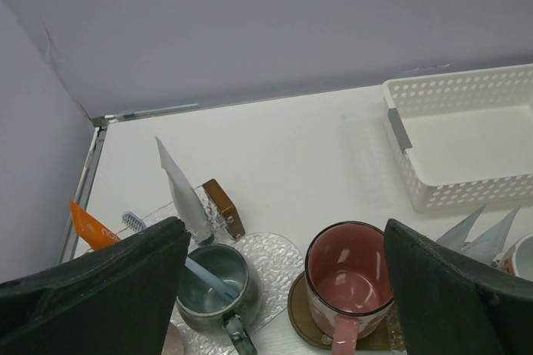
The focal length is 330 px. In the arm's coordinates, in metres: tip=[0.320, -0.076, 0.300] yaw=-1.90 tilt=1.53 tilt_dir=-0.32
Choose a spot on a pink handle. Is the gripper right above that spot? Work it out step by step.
Pink handle: at (347, 324)
Going straight down, the gripper lands at: (306, 350)
Gap right in the picture ≈ 0.038 m
Gap up in the picture ≈ -0.006 m, ignoring height (the point only appears above the landing spot because of the viewpoint)
Picture right, in the arm's axes = (cos(yaw), sin(yaw)) = (cos(-1.90), sin(-1.90)) = (-0.323, -0.946)
Picture up, in the arm's axes = (-sin(yaw), cos(yaw)) = (0.946, -0.323)
Move = gap right * picture right + gap up * picture up = 0.038 * (-0.323, -0.946) + (-0.006) * (0.946, -0.323) = (-0.018, -0.034) m
Goal = tip + move = (0.320, -0.076) + (-0.018, -0.034) = (0.302, -0.110) m
Distance to move = sqrt((-0.018)^2 + (-0.034)^2) = 0.038 m
Lined up (within 0.02 m)? 0.038 >= 0.02, so no
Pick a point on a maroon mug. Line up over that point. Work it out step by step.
Maroon mug: at (347, 274)
Going straight down, the gripper lands at: (306, 350)
Gap right in the picture ≈ 0.049 m
Gap up in the picture ≈ 0.071 m
Picture right, in the arm's axes = (cos(yaw), sin(yaw)) = (cos(-1.90), sin(-1.90)) = (-0.323, -0.946)
Picture up, in the arm's axes = (-sin(yaw), cos(yaw)) = (0.946, -0.323)
Move = gap right * picture right + gap up * picture up = 0.049 * (-0.323, -0.946) + 0.071 * (0.946, -0.323) = (0.051, -0.069) m
Goal = tip + move = (0.320, -0.076) + (0.051, -0.069) = (0.371, -0.145) m
Distance to move = sqrt(0.051^2 + (-0.069)^2) = 0.086 m
Lined up already (within 0.02 m)? 0.086 >= 0.02, so no
